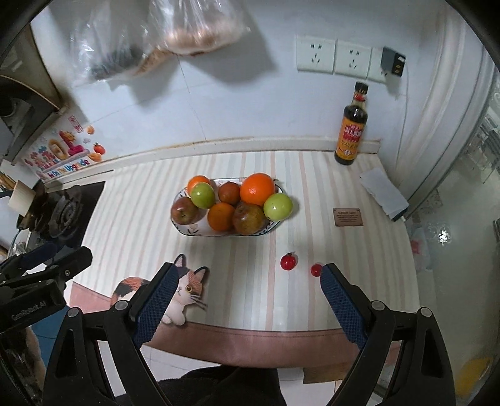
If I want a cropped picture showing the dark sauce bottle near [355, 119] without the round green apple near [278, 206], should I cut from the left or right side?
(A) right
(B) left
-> (B) left
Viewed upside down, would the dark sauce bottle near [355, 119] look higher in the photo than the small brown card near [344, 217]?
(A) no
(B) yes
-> (A) no
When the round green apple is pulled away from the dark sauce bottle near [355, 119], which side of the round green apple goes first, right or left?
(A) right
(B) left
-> (B) left
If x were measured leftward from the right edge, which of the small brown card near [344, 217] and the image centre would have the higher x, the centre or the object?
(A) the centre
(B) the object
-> (A) the centre
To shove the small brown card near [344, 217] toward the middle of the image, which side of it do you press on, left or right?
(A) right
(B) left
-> (A) right
